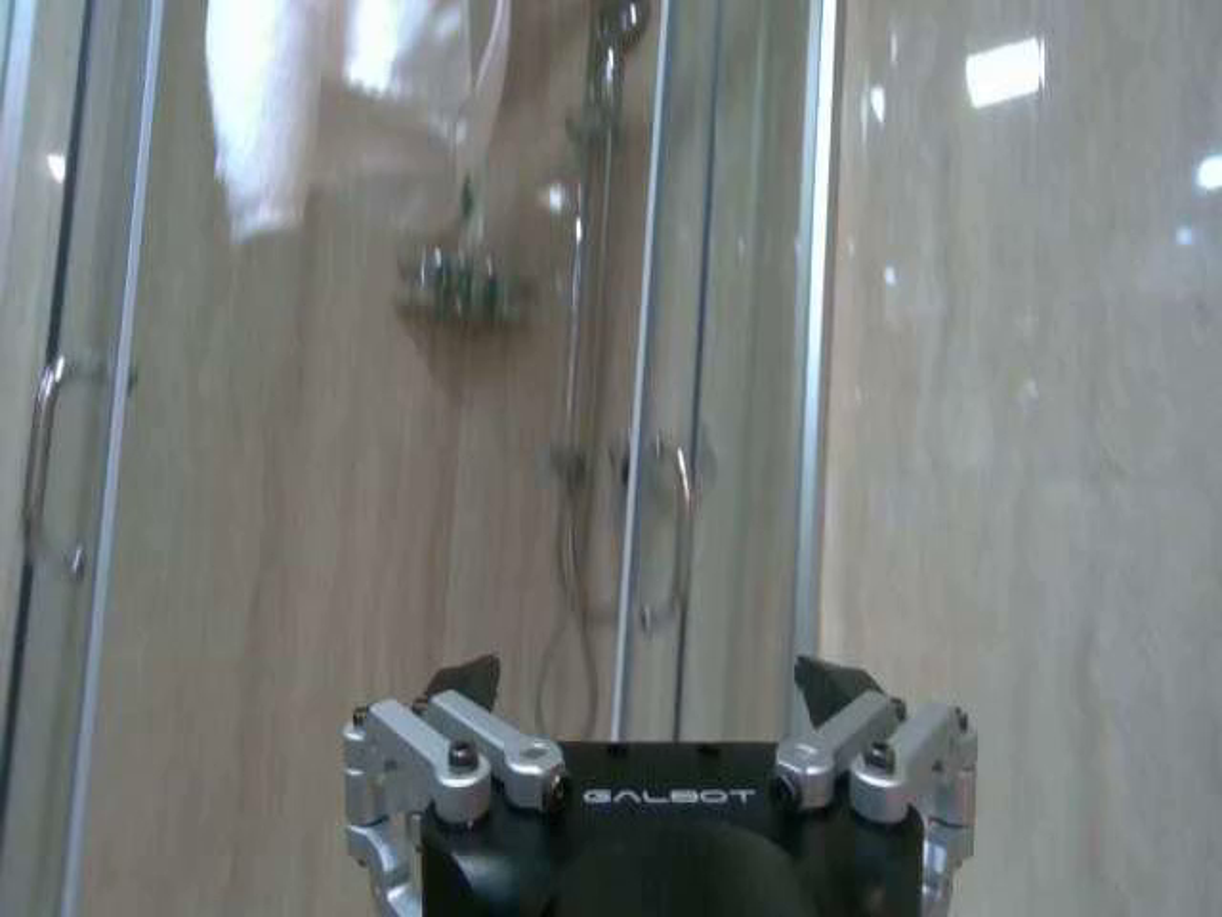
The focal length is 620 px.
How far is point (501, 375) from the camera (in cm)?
143.6
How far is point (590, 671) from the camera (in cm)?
121.0
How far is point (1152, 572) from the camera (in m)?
0.738
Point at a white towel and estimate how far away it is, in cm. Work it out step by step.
Location: (340, 94)
Edge pixels: (214, 120), (493, 120)
Span in pixels = 493 - 214 = 279 px
Actual span ~ 20.9 cm
Depth = focal length * actual span / span in pixels = 620 * 20.9 / 279 = 46.4 cm
